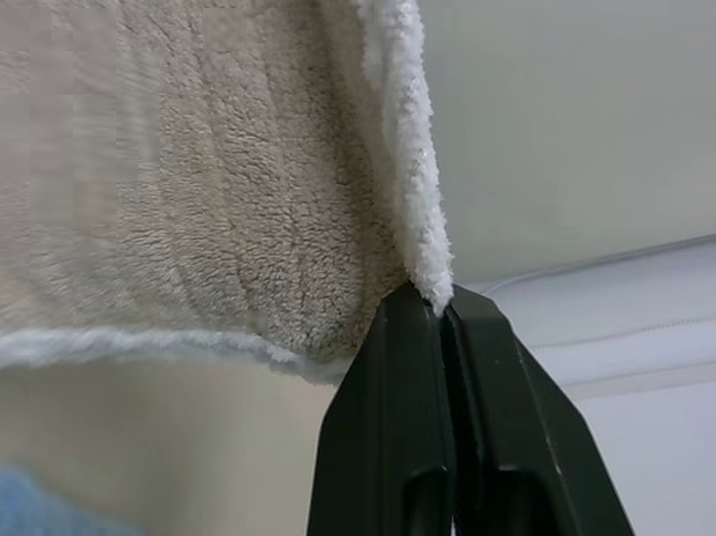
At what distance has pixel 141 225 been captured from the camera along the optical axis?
3.95 inches

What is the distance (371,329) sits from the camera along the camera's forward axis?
0.249 ft

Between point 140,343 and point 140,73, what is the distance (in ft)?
0.167

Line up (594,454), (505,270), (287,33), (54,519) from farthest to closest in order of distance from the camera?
1. (505,270)
2. (54,519)
3. (287,33)
4. (594,454)

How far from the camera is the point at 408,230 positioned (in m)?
0.081

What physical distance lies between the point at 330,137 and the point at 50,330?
0.062 metres

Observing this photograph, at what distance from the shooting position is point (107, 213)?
10.1 cm

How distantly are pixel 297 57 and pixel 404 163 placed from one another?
0.114 feet

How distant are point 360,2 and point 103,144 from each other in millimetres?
57

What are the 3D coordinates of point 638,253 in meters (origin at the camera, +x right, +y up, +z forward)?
(0.430, 0.022, 0.805)

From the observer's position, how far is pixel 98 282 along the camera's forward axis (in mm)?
100

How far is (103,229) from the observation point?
101 mm

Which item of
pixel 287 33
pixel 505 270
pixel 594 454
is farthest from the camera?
pixel 505 270

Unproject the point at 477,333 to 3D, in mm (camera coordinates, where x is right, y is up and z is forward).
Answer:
(16, -9, 74)

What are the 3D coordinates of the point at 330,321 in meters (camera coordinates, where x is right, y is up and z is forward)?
(-0.005, -0.010, 0.097)

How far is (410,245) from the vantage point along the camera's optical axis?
0.082m

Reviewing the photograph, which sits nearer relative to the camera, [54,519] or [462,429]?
[462,429]

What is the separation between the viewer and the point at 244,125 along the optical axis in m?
0.098

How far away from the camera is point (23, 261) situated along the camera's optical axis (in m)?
0.099

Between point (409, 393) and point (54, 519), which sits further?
point (54, 519)

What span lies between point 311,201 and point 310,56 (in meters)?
0.026

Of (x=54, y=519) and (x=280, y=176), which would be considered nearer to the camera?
(x=280, y=176)
